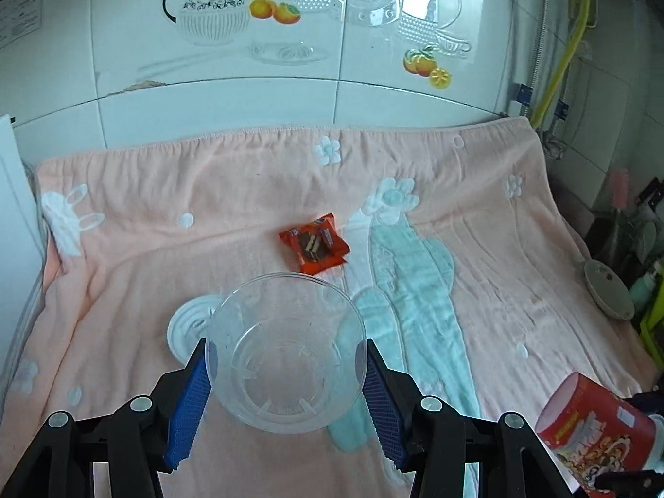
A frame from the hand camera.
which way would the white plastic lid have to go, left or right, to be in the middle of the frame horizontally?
right
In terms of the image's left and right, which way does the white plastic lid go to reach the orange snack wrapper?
right
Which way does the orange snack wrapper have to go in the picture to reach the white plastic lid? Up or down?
down
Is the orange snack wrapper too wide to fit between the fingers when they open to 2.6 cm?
yep
